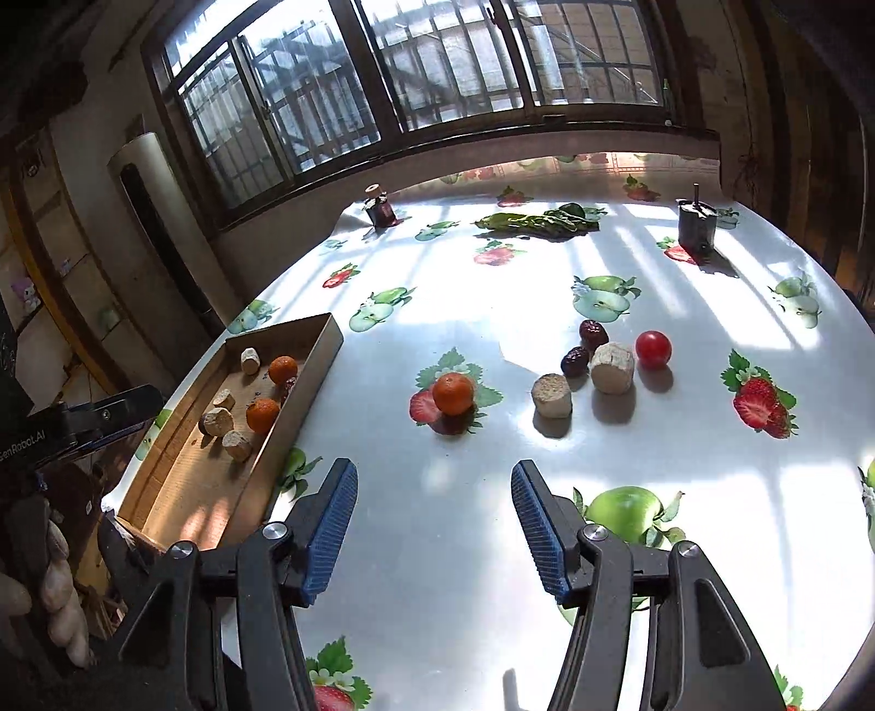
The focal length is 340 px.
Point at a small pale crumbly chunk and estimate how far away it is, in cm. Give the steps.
Position in the image: (551, 393)
Endpoints: (546, 374), (557, 418)
Span in pixels = √((557 - 546)² + (418 - 374)²) = 45 px
Physical span ≈ 3.2 cm
Distance from the camera = focal length × physical span / span in pixels = 340 × 3.2 / 45 = 24.2 cm
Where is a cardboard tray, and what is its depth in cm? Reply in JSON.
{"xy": [190, 492], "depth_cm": 26.9}
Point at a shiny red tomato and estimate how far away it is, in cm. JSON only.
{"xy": [651, 347], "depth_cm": 21.6}
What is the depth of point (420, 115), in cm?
115.1
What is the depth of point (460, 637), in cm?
14.1
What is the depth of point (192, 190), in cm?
145.9
